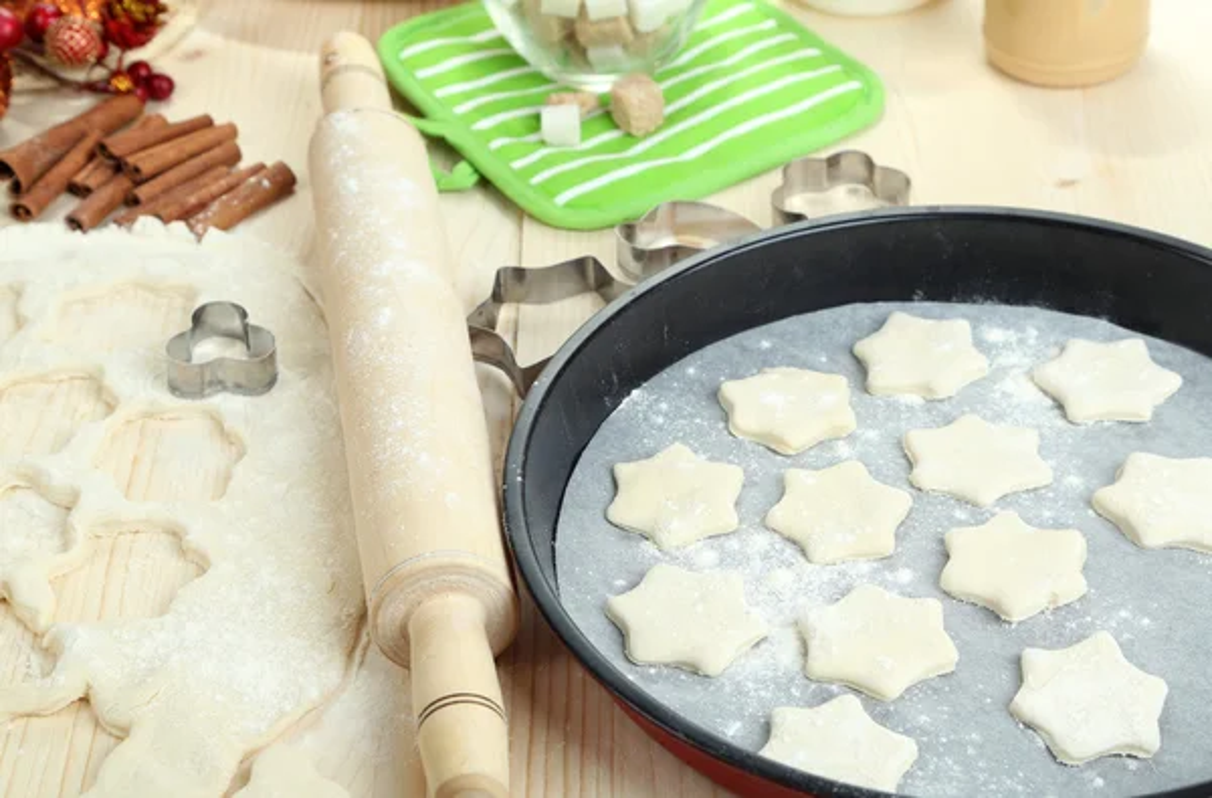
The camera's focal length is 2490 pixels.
Q: how long the star-shaped dough cookie @ (685, 619) in real life
Spell it out.
A: Five centimetres
Q: What would the metal cookie cutter @ (534, 295) measure tip to tip? Spell it out.
A: Six centimetres
Q: Is the star-shaped dough cookie @ (685, 619) or is the heart-shaped cookie cutter @ (675, 235) the farther one from the camera?
A: The heart-shaped cookie cutter
